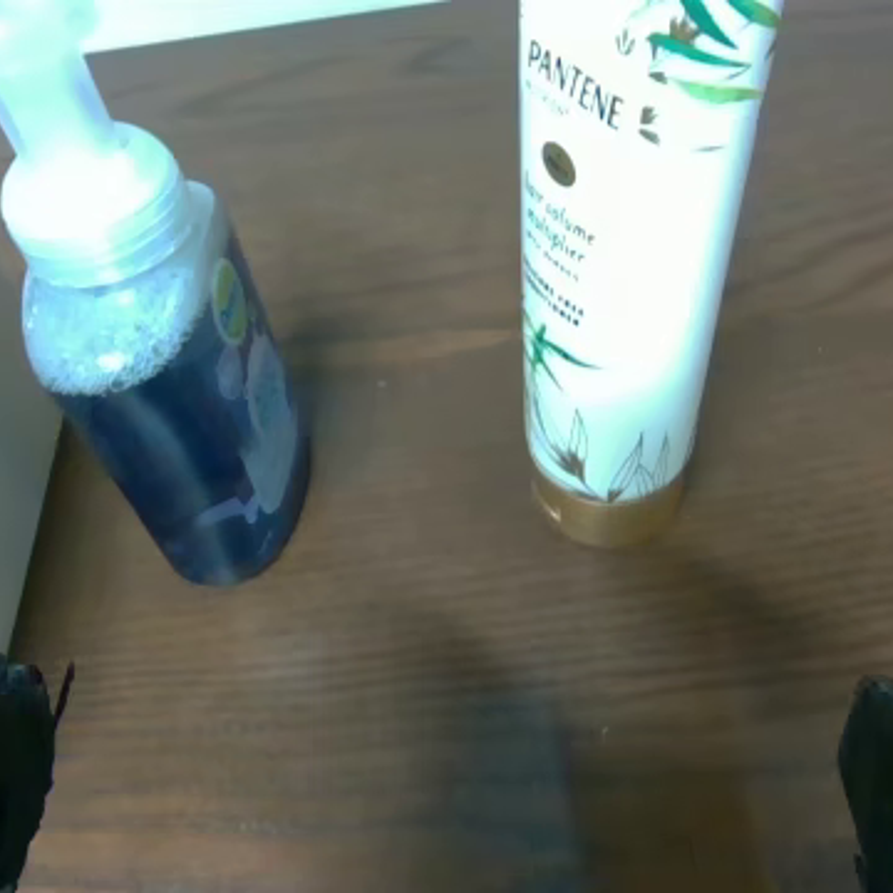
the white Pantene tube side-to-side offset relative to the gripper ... right: 0.034 m
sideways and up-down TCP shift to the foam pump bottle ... left: 0.071 m, then up: 0.018 m
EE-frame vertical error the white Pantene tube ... up: 0.071 m
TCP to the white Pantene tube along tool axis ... 0.081 m
